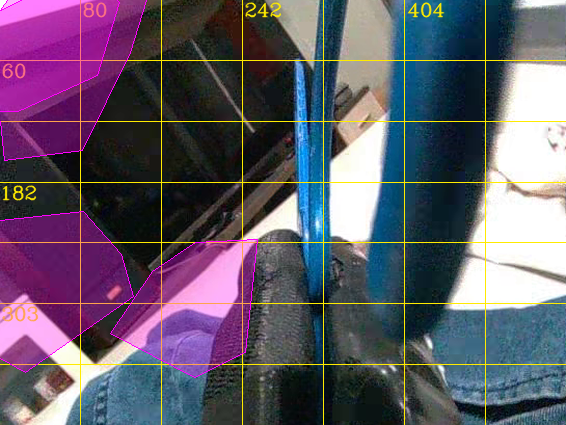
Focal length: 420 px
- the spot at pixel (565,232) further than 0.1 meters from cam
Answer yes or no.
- yes
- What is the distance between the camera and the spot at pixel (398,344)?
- 0.066 meters
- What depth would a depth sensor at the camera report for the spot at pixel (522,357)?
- 0.181 meters
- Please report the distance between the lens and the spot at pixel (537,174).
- 0.268 meters
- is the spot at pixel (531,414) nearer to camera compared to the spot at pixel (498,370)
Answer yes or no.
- yes
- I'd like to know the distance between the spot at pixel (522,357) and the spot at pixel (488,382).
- 0.018 meters
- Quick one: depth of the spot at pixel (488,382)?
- 0.185 meters
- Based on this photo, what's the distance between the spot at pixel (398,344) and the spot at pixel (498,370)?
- 0.153 meters
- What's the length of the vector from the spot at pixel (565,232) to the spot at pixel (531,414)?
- 0.126 meters
